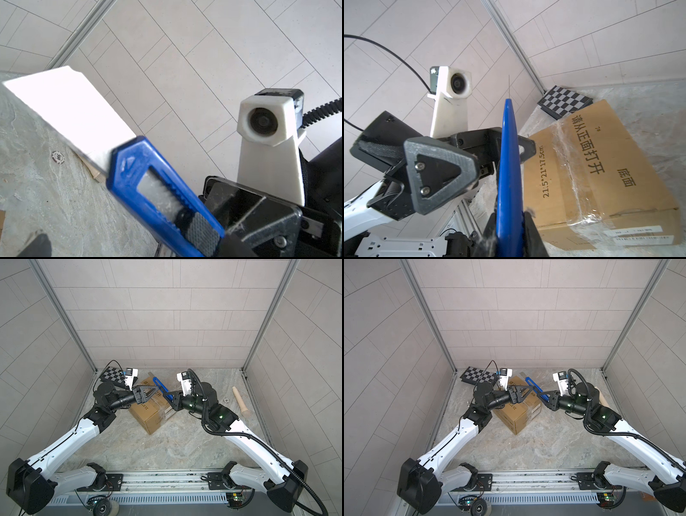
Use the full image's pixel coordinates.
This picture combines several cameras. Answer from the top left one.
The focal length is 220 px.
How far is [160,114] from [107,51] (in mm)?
290

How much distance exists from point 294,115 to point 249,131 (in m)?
0.033

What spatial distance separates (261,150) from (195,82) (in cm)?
54.8

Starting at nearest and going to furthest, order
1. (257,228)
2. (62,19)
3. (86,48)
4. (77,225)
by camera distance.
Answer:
(257,228), (77,225), (62,19), (86,48)

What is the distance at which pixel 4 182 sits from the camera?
40.6 centimetres

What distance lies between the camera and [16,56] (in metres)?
0.613

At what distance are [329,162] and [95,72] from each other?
72.9cm

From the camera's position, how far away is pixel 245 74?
27.34 inches

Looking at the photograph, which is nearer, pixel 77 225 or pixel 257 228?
pixel 257 228

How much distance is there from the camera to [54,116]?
0.225 feet

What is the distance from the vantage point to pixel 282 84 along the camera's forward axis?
68.5 centimetres

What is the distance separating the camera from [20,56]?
0.627m

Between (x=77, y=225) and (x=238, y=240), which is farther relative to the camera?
(x=77, y=225)

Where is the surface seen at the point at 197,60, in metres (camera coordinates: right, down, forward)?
(0.079, -0.205, 0.709)

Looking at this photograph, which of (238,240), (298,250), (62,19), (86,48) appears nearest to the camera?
(238,240)

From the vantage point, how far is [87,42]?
75.7 centimetres

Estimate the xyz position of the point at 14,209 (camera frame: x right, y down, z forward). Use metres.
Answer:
(-0.316, 0.153, 0.395)

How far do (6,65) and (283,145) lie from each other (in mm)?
774

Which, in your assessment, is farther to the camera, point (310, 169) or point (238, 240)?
point (310, 169)

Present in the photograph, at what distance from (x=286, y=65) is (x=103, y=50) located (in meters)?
0.586

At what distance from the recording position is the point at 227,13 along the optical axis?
0.674 meters

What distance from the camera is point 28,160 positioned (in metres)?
0.490

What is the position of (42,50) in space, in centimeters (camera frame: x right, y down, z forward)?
(-44.8, -25.4, 67.9)
